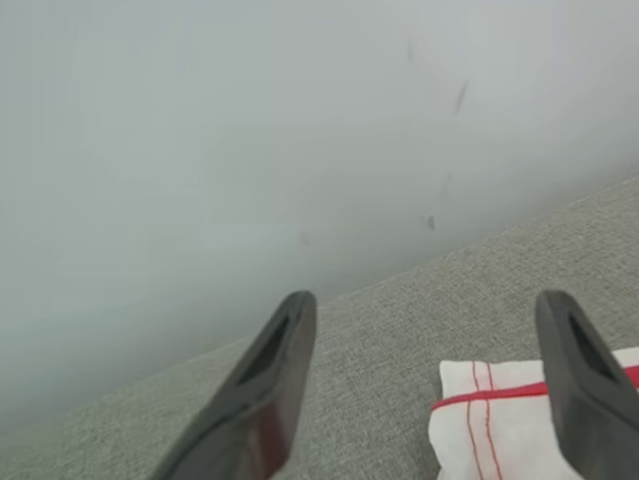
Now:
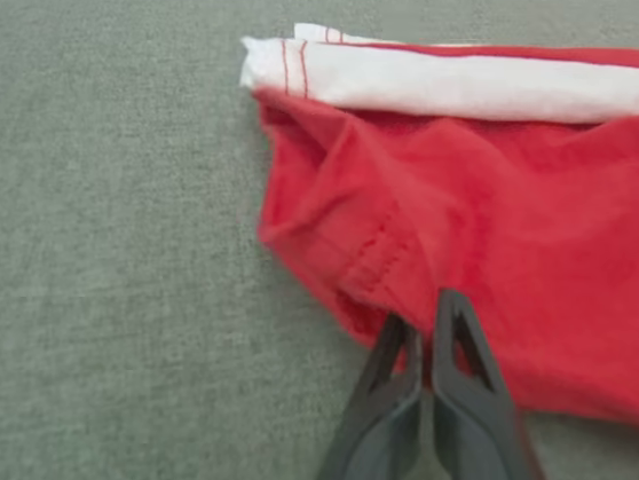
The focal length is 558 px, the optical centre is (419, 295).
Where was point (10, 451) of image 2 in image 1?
out of view
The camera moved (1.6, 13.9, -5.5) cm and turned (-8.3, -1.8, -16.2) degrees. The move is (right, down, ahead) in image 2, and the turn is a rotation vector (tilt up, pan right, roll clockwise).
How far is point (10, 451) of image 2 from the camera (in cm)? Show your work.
Match in image 1: out of view, so can't triangulate
Depth ≈ 9.2 cm
